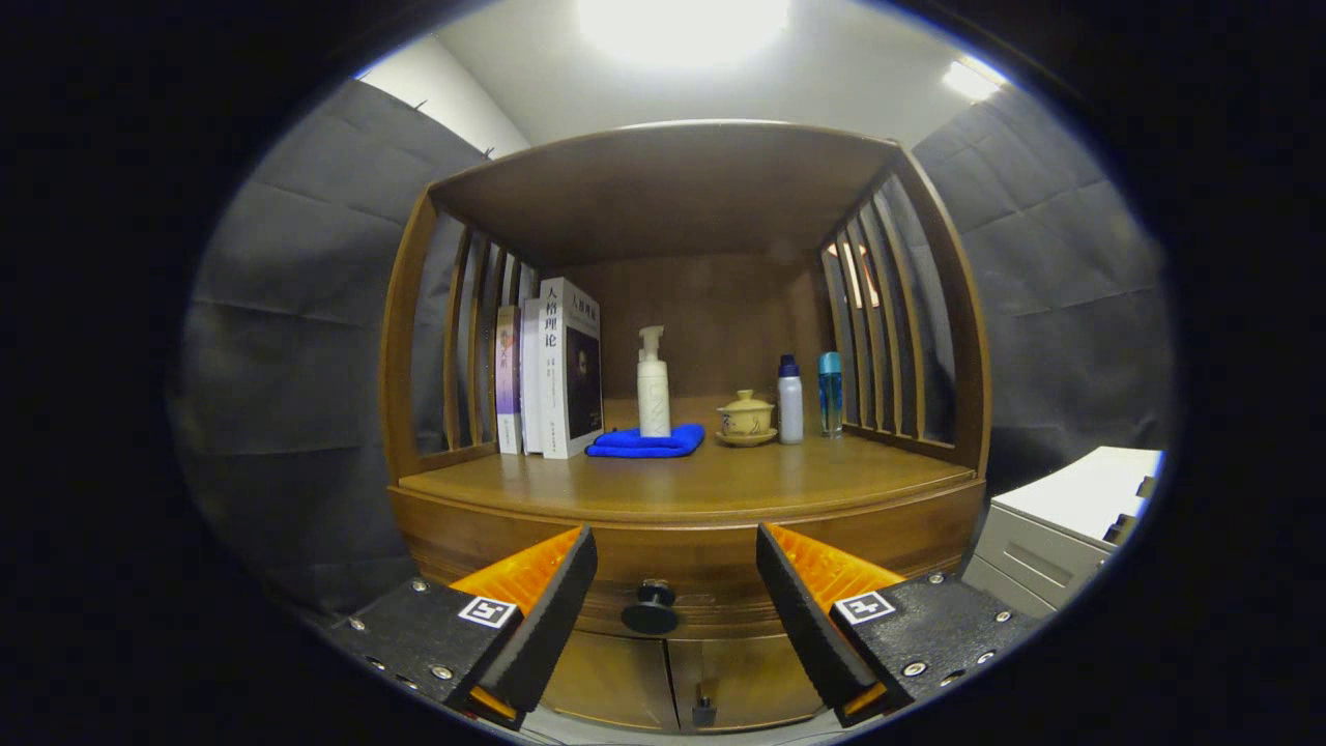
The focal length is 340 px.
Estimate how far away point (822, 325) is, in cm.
55.4
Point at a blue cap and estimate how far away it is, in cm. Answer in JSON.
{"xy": [789, 368], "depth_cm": 44.9}
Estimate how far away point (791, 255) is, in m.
0.551
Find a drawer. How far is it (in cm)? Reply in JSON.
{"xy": [683, 565], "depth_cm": 20.1}
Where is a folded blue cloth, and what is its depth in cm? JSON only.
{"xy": [647, 442], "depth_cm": 41.9}
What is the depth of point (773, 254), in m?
0.553
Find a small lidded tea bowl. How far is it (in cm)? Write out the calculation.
Pixel: (745, 419)
Edge pixels: (721, 418), (772, 418)
Apparent span = 772 - 721 = 51 px
True span ≈ 7.0 cm
Depth = focal length · true span / apparent span = 340 · 7.0 / 51 = 46.7 cm
